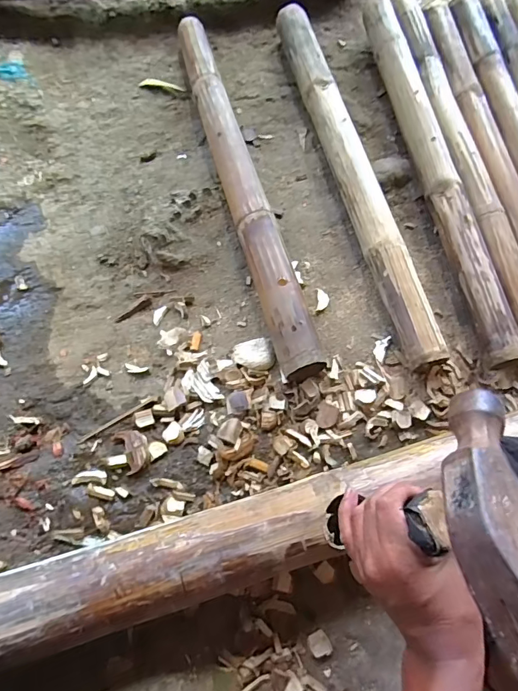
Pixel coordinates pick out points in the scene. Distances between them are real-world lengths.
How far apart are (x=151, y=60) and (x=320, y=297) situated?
54.1 cm

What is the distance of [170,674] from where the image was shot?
415 millimetres

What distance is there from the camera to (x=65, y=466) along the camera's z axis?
0.477m

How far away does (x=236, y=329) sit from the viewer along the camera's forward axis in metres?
0.543

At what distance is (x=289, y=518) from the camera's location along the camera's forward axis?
38.8cm

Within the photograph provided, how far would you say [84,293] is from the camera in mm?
564

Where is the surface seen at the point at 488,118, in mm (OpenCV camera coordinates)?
(348, -343, 649)

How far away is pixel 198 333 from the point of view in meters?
0.535

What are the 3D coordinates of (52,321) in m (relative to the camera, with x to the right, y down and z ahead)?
(-0.267, -0.031, 0.553)

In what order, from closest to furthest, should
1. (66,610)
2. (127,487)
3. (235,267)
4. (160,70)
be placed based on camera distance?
(66,610)
(127,487)
(235,267)
(160,70)

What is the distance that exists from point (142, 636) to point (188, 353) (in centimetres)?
29.3

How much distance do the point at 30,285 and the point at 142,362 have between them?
0.651ft

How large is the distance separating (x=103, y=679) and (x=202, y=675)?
3.65 inches

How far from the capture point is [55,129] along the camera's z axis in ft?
2.172

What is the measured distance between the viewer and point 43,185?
0.626 meters

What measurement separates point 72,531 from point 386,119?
28.89 inches

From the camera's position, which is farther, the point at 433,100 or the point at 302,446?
the point at 433,100

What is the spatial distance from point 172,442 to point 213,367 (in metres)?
0.098

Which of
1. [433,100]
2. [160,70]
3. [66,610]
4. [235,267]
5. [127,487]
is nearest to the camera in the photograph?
[66,610]

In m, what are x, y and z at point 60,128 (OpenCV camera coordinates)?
(-0.307, -0.336, 0.665)

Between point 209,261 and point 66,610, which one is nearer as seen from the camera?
point 66,610

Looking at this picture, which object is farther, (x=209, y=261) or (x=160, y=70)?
(x=160, y=70)

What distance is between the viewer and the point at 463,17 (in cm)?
72.9
